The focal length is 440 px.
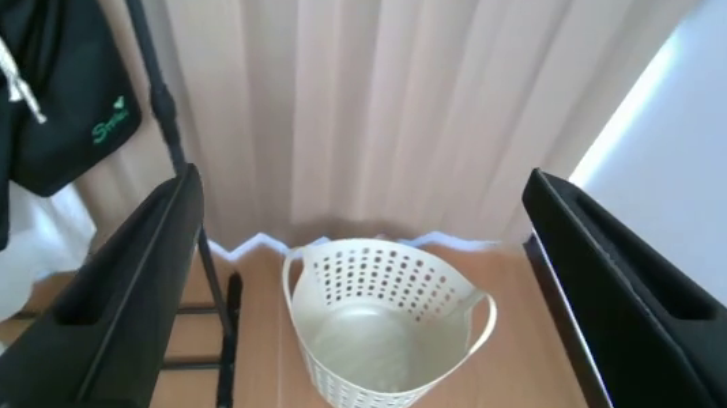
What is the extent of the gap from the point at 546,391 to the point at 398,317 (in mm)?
471

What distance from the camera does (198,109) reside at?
0.974m

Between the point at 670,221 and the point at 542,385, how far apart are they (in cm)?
58.8

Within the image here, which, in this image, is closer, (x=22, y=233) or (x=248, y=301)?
(x=22, y=233)

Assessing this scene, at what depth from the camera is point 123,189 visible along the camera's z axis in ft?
3.736

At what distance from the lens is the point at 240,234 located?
4.431ft

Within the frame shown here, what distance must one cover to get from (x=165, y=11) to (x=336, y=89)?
381 mm

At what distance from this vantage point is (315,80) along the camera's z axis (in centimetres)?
95.7

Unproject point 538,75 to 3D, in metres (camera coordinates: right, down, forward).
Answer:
(0.388, -0.288, 1.002)

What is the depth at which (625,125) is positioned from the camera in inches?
43.12

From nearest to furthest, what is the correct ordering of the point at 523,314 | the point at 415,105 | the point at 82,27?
the point at 82,27 < the point at 415,105 < the point at 523,314

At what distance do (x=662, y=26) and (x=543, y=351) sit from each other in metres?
0.927

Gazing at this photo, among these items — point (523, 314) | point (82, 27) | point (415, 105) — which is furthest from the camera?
point (523, 314)

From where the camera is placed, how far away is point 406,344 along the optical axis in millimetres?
1281

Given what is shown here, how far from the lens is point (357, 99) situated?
1011mm

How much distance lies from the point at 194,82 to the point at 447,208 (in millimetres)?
825

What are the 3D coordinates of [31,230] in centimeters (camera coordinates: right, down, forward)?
(-79.1, 6.3, 97.2)

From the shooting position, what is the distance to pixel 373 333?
1285mm

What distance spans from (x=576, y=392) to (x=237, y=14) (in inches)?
52.71

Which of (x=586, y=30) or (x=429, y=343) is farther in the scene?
(x=429, y=343)

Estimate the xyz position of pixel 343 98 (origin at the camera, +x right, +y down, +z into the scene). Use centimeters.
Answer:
(-4.8, -24.2, 100.4)

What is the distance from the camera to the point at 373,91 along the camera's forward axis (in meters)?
0.995
